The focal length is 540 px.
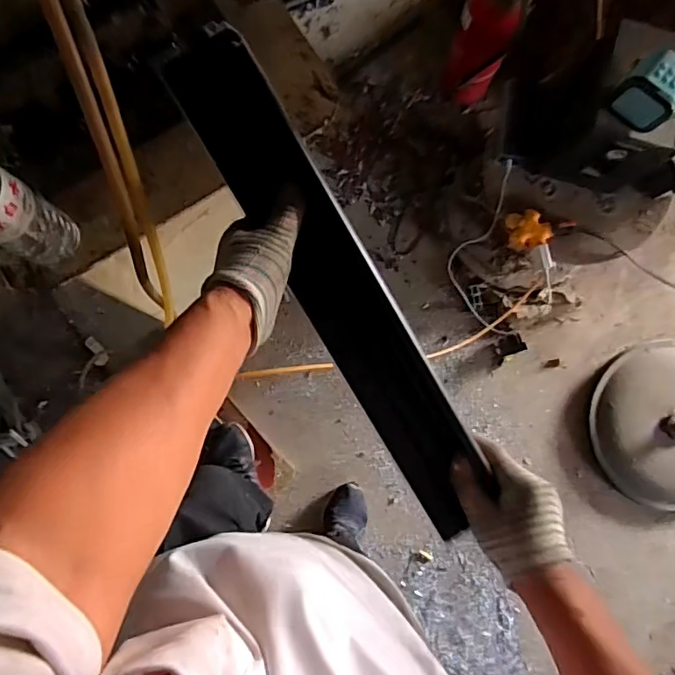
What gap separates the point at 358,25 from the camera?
1498 millimetres

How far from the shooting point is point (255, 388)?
1.386 meters

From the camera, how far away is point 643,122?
0.860 meters

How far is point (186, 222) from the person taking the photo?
2.304 feet

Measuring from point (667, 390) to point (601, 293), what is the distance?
0.291 meters

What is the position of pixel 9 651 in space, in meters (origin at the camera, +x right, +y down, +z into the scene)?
(-0.125, 0.119, 0.197)

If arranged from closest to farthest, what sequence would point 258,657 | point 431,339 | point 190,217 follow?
point 258,657 → point 190,217 → point 431,339

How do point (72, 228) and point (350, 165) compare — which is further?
point (350, 165)

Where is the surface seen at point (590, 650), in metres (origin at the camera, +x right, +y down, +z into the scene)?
(0.198, 0.246, 0.437)

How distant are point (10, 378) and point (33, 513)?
4.467 feet

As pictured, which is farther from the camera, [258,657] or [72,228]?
[72,228]

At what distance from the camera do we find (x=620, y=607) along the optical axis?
142.4 centimetres

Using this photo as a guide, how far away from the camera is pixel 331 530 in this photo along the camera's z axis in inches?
52.97

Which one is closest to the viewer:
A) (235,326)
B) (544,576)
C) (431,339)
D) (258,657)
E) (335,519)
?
(258,657)

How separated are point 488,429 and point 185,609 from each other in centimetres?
120.6

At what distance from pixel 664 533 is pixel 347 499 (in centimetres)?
83.3

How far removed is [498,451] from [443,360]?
94.3 cm

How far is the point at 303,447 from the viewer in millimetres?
1355

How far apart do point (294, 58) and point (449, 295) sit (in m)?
0.942

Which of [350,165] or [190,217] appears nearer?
[190,217]

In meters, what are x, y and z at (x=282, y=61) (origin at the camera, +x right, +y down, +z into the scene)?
(-0.064, -0.310, 0.600)

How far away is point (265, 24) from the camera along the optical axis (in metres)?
0.601

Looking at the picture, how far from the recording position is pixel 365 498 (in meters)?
1.362
